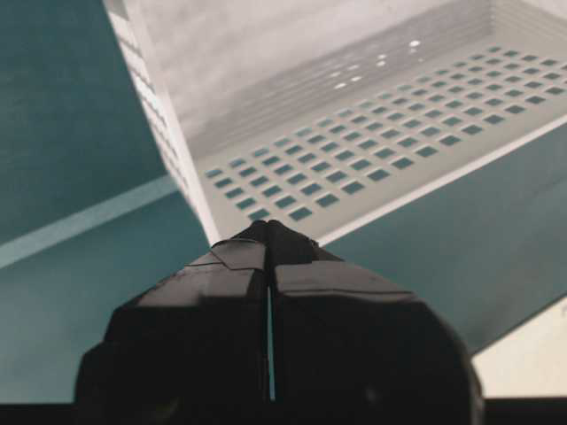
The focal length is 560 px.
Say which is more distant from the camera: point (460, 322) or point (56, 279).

Point (460, 322).

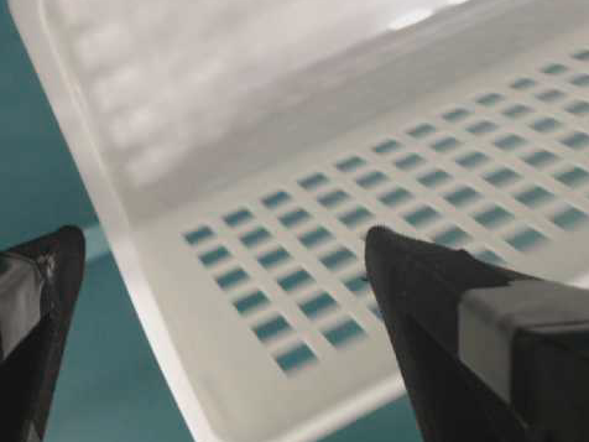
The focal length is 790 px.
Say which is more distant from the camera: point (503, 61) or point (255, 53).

Point (503, 61).

